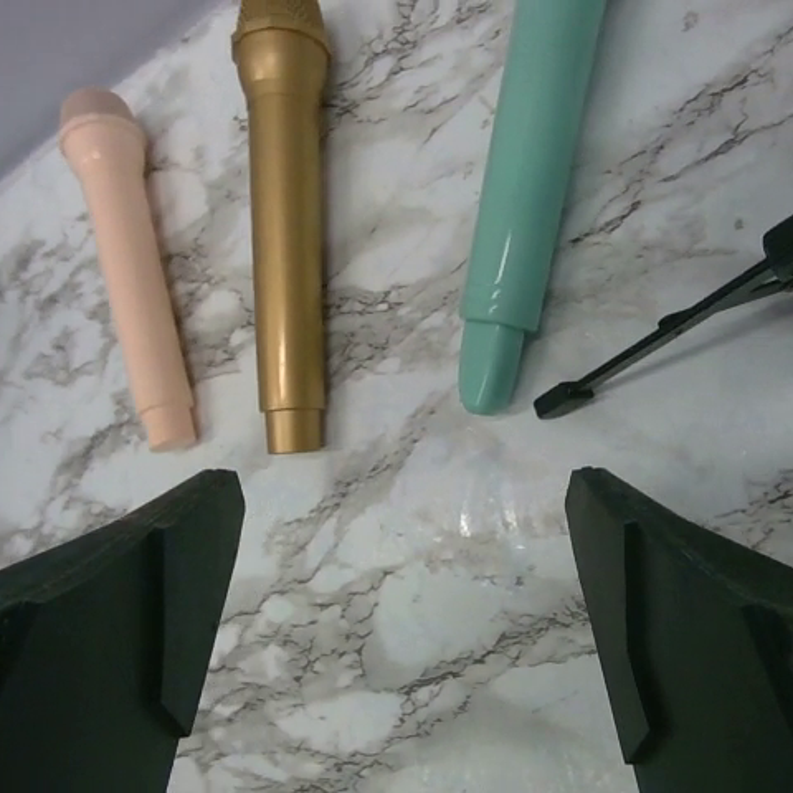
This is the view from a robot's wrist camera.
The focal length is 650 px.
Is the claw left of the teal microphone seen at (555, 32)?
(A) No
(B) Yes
(B) Yes
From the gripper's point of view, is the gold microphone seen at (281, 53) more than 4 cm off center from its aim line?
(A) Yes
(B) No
(A) Yes
